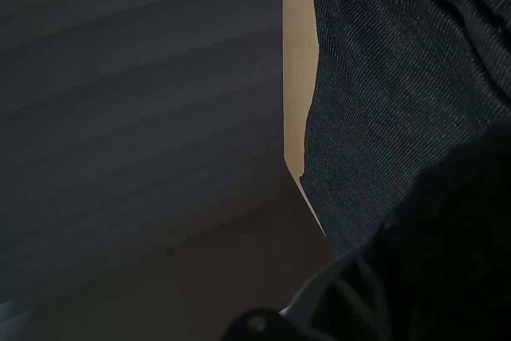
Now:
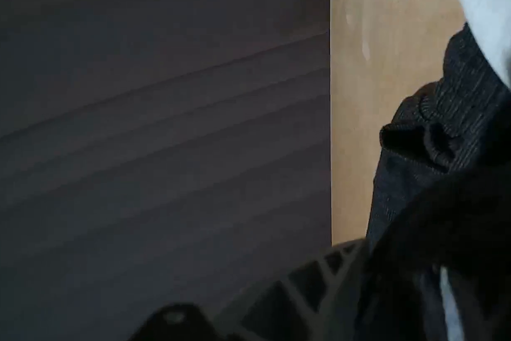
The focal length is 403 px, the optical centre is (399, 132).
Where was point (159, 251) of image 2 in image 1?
[115, 122]
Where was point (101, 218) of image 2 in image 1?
[55, 83]
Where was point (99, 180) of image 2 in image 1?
[53, 42]
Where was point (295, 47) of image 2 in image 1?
out of view
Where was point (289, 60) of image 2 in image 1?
out of view
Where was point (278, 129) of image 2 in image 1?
[244, 3]
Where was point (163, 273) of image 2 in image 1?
[120, 146]
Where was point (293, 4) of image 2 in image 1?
out of view
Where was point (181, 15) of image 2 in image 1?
out of view
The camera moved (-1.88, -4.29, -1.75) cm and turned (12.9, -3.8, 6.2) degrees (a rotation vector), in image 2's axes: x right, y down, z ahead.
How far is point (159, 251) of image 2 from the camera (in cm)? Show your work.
In image 1: (115, 122)
Lens distortion: too large to triangulate
Depth by eye: about 106.4 cm
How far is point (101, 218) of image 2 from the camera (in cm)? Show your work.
In image 1: (55, 83)
Lens distortion: too large to triangulate
Depth by eye: about 87.4 cm
